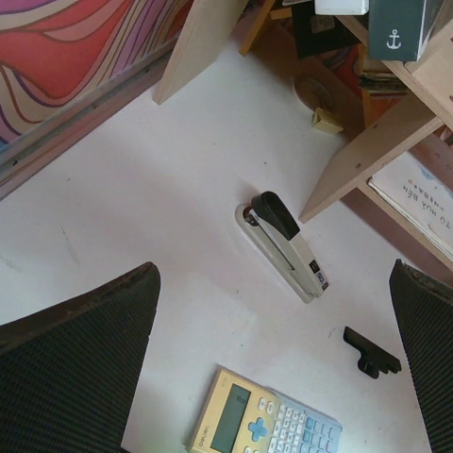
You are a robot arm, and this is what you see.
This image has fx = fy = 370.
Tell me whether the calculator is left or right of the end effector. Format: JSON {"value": "left"}
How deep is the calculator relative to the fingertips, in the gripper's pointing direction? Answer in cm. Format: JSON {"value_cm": 0.6}
